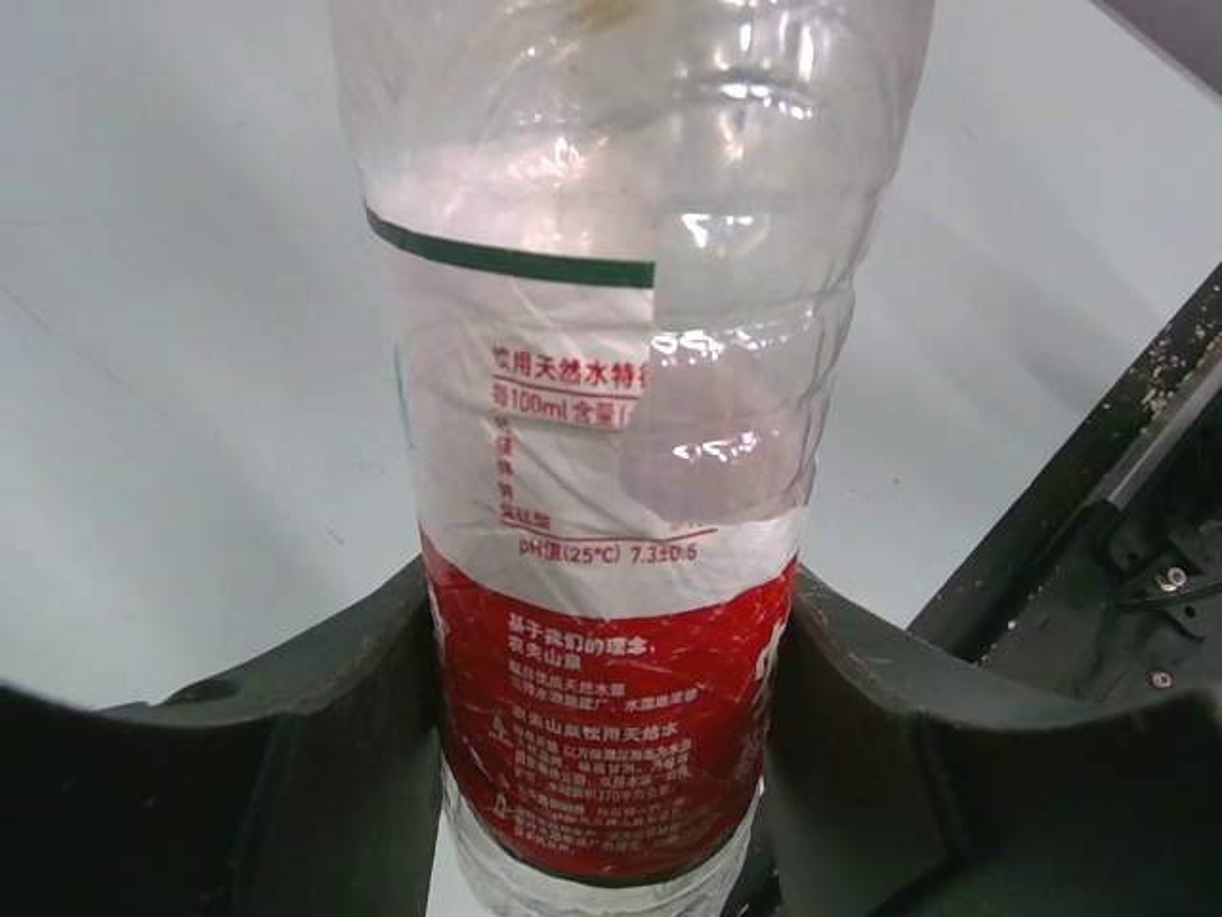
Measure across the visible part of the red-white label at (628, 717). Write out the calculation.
Actual span ≈ 4.4 cm
Opposite edges: (447, 707), (764, 725)
Apparent span = √((764 - 447)² + (725 - 707)²) = 318 px
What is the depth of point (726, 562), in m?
0.08
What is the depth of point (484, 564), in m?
0.08
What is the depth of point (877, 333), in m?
0.44
